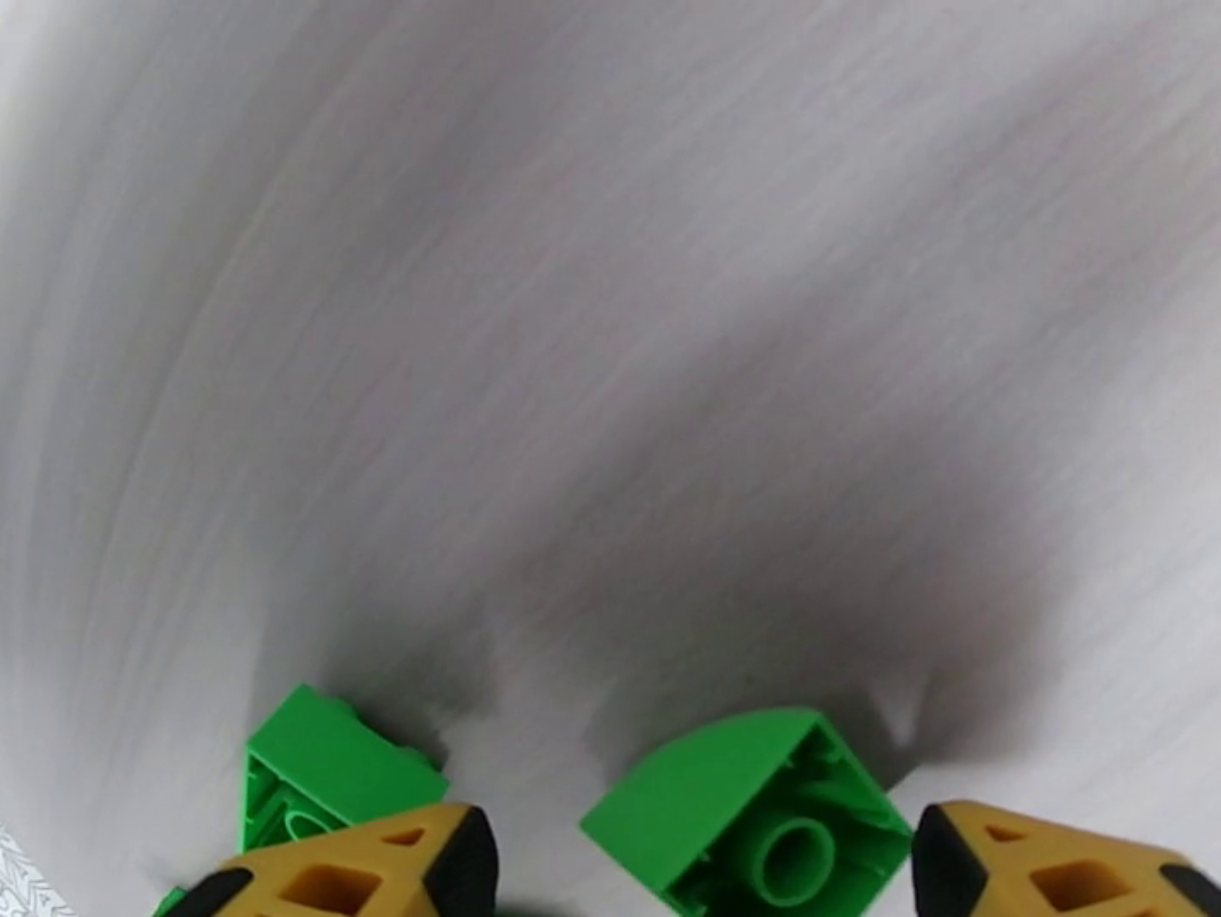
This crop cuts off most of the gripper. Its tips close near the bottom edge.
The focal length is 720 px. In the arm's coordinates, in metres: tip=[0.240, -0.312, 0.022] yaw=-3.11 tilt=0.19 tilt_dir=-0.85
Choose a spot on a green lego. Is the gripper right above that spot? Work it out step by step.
Green lego: at (755, 825)
Going straight down, the gripper lands at: (701, 855)
Error right in the picture ≈ 0.007 m
Error up in the picture ≈ 0.010 m
Picture right, in the arm's axes = (cos(yaw), sin(yaw)) = (cos(-3.11), sin(-3.11)) = (-1.000, -0.032)
Picture up, in the arm's axes = (-sin(yaw), cos(yaw)) = (0.032, -1.000)
Move = error right · picture right + error up · picture up = 0.007 · (-1.000, -0.032) + 0.010 · (0.032, -1.000) = (-0.007, -0.010) m
New position = tip + move = (0.240, -0.312) + (-0.007, -0.010) = (0.233, -0.322) m
Length of the move = √((-0.007)² + (-0.010)²) = 0.012 m
Lined up (within 0.02 m)? 0.012 < 0.02, so yes
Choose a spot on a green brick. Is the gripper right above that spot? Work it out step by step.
Green brick: at (324, 774)
Going straight down, the gripper lands at: (701, 855)
Error right in the picture ≈ -0.059 m
Error up in the picture ≈ 0.003 m
Picture right, in the arm's axes = (cos(yaw), sin(yaw)) = (cos(-3.11), sin(-3.11)) = (-1.000, -0.032)
Picture up, in the arm's axes = (-sin(yaw), cos(yaw)) = (0.032, -1.000)
Move = error right · picture right + error up · picture up = -0.059 · (-1.000, -0.032) + 0.003 · (0.032, -1.000) = (0.059, -0.001) m
New position = tip + move = (0.240, -0.312) + (0.059, -0.001) = (0.299, -0.313) m
Length of the move = √(0.059² + (-0.001)²) = 0.059 m
Lined up (within 0.02 m)? 0.059 ≥ 0.02, so no
